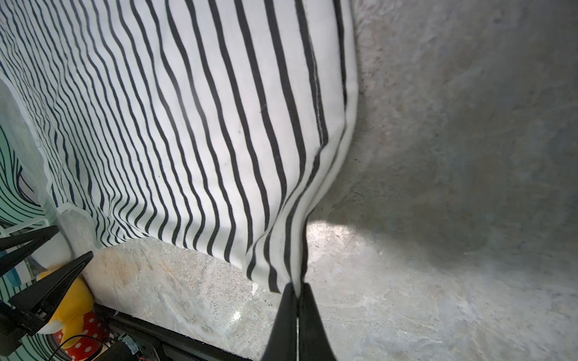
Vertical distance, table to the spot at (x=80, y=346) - 5.0 cm
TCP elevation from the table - 4.0 cm
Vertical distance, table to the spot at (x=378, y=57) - 0.0 cm
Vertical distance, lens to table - 10.5 cm
